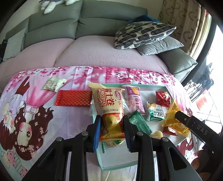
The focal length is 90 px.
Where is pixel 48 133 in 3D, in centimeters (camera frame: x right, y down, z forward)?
(-16.6, 9.9, 16.5)

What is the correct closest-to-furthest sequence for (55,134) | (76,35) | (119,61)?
(55,134) → (119,61) → (76,35)

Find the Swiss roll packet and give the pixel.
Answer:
(107, 105)

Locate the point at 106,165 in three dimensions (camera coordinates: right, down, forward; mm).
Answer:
(-11, 159, 148)

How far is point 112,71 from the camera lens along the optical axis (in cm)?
34.7

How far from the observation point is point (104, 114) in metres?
0.112

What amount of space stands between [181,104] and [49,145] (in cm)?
51.9

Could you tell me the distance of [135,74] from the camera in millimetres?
362

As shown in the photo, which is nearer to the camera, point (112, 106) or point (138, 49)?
point (112, 106)

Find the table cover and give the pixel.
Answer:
(35, 111)

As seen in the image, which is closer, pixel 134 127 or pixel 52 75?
pixel 134 127

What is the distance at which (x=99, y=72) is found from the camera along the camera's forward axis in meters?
0.326

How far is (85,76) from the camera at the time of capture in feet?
1.004

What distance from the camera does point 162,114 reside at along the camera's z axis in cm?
22.3

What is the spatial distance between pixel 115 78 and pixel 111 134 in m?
0.249

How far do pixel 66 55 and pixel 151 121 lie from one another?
1.677 feet

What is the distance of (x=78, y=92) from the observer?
25.0cm

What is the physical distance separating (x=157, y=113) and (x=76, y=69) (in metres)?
0.345

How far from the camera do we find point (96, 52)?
16.26 inches
